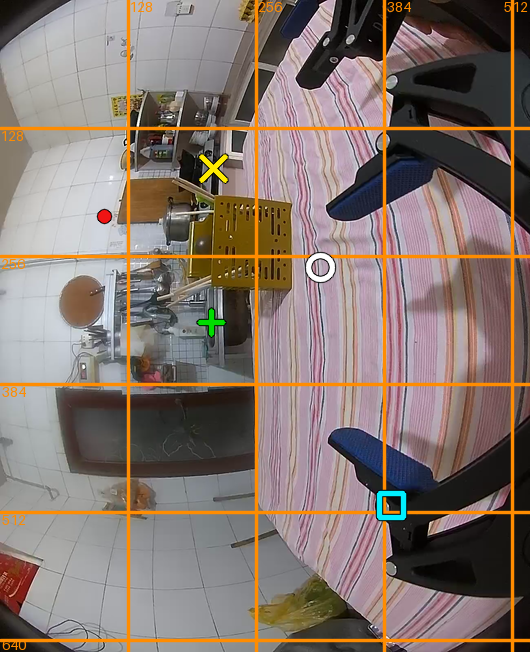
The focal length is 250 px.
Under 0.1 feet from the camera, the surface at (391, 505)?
nope

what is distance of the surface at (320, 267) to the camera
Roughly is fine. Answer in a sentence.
It's roughly 1 foot from the lens.

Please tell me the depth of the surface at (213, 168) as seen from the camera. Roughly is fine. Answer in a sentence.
Its depth is about 4 feet.

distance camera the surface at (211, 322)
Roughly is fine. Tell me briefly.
About 5 feet from the camera.

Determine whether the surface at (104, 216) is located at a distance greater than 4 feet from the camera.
yep

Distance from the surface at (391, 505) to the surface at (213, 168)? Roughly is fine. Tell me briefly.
~5 feet

